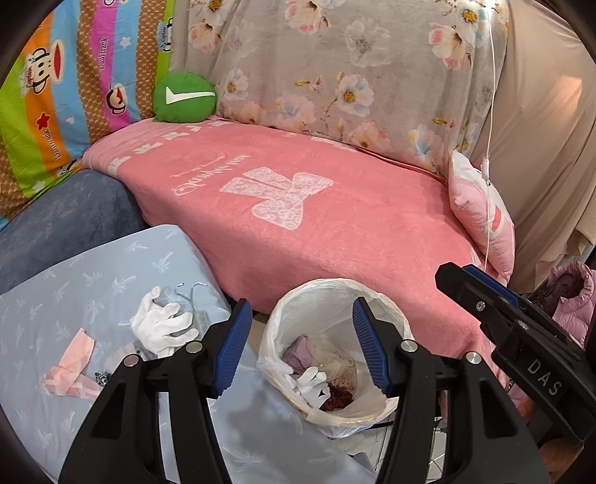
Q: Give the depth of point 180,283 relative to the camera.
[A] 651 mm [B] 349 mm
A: [B]
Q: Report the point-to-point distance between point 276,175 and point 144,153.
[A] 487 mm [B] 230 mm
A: [A]
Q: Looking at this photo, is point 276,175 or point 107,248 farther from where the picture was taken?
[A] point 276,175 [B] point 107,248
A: [A]
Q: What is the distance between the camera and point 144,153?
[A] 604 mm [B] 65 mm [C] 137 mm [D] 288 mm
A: [A]
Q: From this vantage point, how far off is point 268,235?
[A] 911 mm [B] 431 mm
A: [B]
